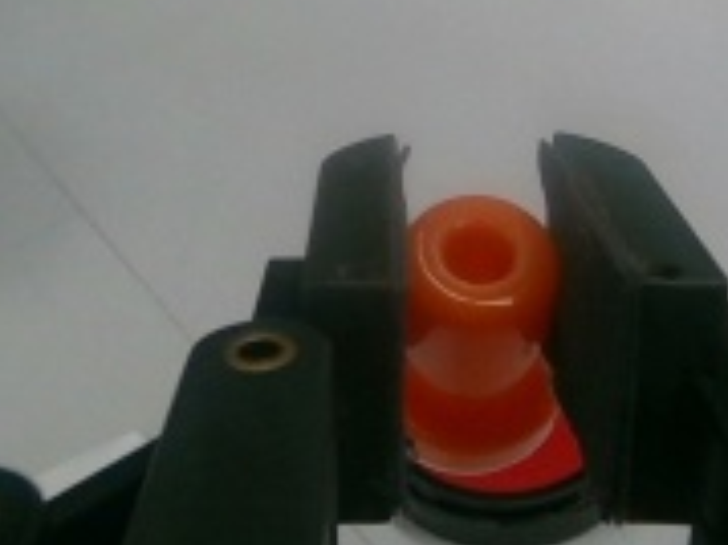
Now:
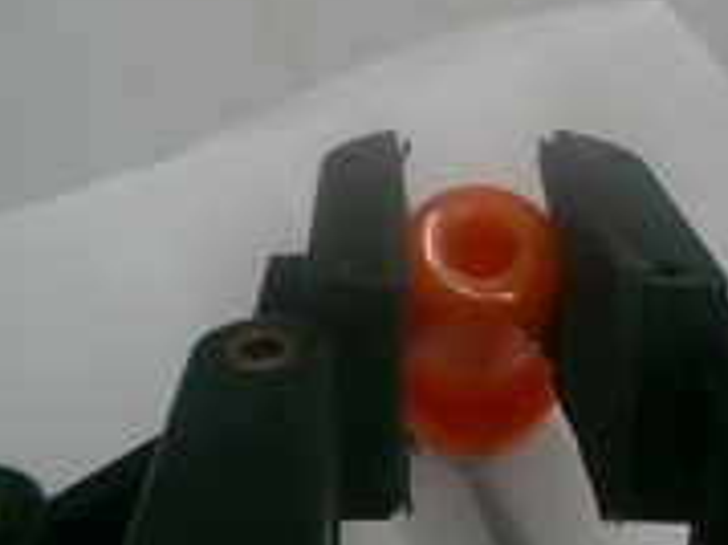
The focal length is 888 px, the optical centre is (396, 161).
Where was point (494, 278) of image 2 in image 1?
moved
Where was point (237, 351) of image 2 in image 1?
on the gripper
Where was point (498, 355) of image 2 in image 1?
on the gripper
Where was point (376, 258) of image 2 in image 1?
on the gripper
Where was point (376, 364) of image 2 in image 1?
on the gripper
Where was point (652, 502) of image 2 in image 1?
on the gripper
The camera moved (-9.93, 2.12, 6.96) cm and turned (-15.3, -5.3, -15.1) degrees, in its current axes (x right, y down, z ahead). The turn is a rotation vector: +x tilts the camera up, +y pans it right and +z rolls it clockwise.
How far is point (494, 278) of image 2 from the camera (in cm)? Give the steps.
In image 1: it moved, so can't triangulate
Estimated depth: about 8.7 cm
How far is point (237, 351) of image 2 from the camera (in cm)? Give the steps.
In image 1: it moves with the camera, so can't triangulate
Estimated depth: about 6.7 cm
